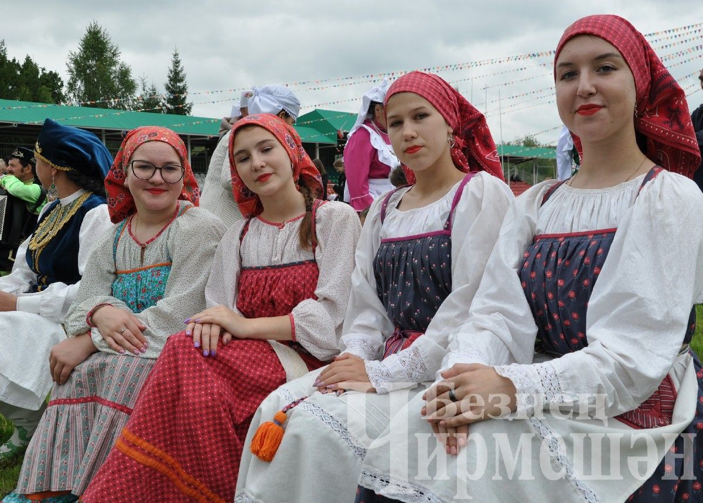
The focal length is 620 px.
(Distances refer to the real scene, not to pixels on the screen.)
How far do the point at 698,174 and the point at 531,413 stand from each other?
176 inches

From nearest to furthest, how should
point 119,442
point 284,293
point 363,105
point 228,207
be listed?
point 119,442 < point 284,293 < point 228,207 < point 363,105

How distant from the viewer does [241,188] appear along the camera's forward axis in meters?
2.98

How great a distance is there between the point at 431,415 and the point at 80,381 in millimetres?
1902

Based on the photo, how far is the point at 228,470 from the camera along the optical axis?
2.33 meters

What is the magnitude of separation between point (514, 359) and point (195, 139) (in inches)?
827

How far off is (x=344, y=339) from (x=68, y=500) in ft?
5.06

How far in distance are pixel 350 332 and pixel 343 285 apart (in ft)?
0.75

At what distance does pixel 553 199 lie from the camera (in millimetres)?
2074

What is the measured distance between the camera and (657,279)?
1659 millimetres

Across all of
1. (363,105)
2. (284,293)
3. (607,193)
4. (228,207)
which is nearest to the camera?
(607,193)

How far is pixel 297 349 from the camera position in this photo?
2.68 m

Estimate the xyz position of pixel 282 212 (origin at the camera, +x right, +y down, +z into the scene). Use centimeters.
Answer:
(-33, -18, 290)

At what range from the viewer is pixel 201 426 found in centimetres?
227

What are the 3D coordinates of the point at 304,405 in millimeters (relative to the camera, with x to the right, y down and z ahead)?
(-155, 507, 2031)

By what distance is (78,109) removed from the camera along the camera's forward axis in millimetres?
19984

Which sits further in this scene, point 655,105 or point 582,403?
point 655,105

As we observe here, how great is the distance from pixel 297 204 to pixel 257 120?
423 millimetres

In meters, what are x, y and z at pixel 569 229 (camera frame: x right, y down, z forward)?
(0.69, -0.07, 1.94)

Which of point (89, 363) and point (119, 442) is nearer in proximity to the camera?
point (119, 442)

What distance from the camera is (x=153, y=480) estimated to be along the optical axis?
2.26 metres

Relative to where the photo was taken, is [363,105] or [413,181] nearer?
[413,181]

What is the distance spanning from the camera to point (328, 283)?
2648 millimetres
